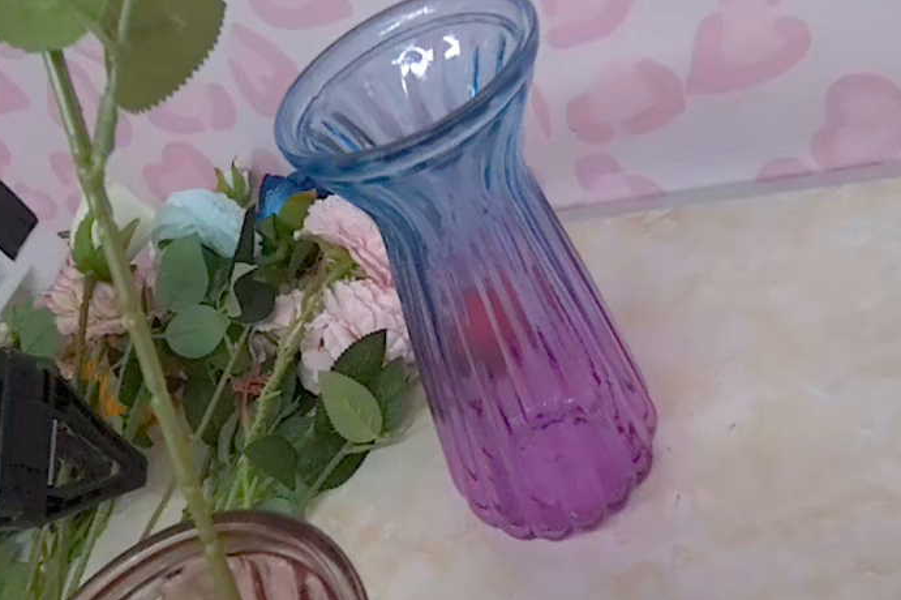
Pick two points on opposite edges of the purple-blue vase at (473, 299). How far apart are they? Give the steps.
Real span ≈ 22.6 cm
Opposite edges: (386, 10), (545, 538)
Span in the image = √((545 - 386)² + (538 - 10)²) = 551 px
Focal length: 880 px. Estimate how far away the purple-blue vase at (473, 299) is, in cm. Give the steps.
Depth = focal length · real span / span in the image = 880 · 22.6 / 551 = 36.1 cm
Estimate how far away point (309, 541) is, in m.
0.193
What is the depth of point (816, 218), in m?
0.501
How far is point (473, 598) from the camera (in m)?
0.429
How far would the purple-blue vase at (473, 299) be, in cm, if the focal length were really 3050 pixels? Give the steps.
Depth = focal length · real span / span in the image = 3050 · 22.6 / 551 = 125.1 cm
